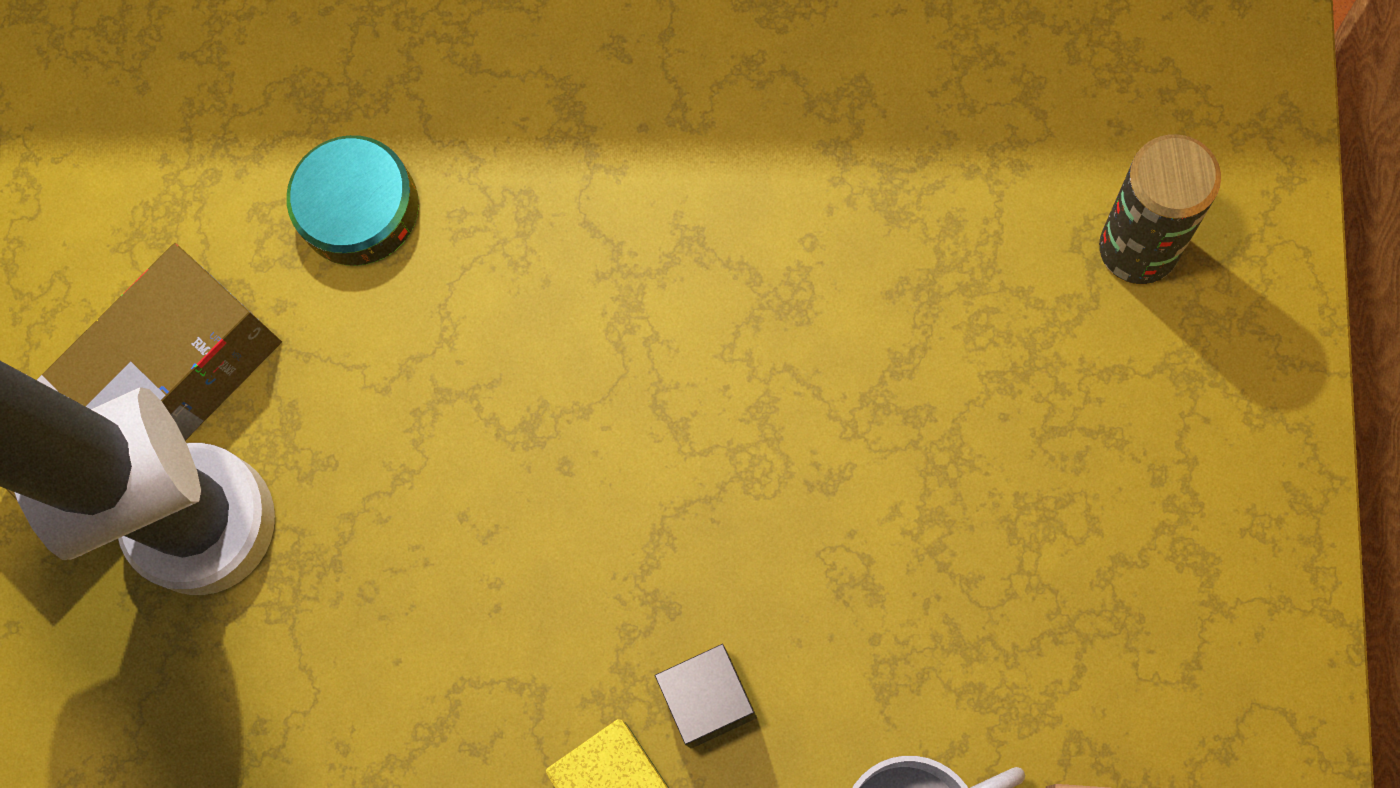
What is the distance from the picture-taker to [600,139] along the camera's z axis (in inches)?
47.26

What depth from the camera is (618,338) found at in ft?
3.816

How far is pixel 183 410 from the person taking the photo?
1.135 meters

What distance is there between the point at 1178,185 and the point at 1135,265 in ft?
0.321

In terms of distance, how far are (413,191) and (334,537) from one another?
0.241 meters

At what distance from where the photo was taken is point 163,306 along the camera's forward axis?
3.671 feet

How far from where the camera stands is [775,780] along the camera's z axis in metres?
1.082

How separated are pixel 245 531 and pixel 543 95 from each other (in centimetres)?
36.4

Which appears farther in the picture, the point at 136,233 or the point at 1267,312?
the point at 136,233

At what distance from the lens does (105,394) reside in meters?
1.107

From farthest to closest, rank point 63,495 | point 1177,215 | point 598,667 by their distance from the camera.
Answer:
point 598,667, point 1177,215, point 63,495

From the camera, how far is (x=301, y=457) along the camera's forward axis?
115.9 centimetres

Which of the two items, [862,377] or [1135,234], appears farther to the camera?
[862,377]

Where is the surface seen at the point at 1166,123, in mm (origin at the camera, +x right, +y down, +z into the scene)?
(317, -184, 1172)

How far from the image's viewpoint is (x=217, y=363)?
3.698 ft

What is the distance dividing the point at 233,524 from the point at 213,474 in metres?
0.037

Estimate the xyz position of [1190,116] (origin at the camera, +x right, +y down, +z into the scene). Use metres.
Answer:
(0.333, -0.188, 1.172)

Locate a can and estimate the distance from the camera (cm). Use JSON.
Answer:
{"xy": [352, 200], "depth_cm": 116.5}
